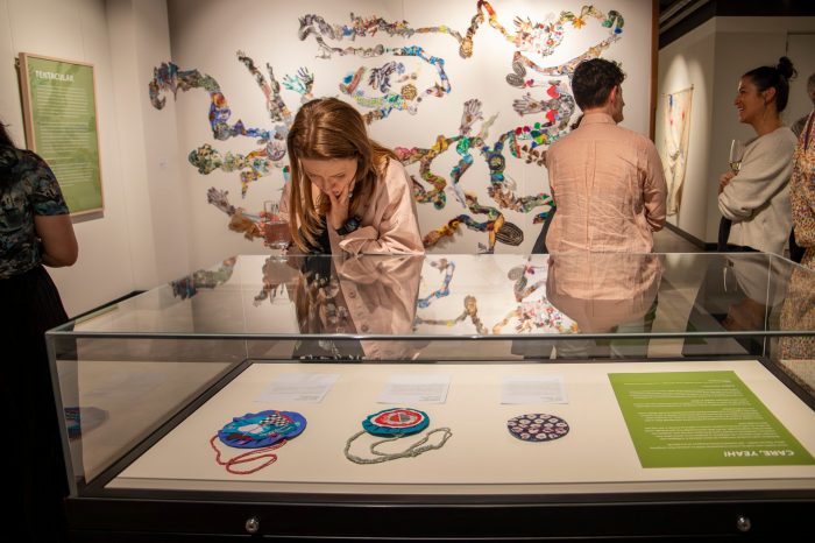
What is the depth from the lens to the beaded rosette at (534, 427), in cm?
157.1
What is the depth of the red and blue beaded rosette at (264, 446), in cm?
158.3
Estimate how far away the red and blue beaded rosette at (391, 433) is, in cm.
156.3
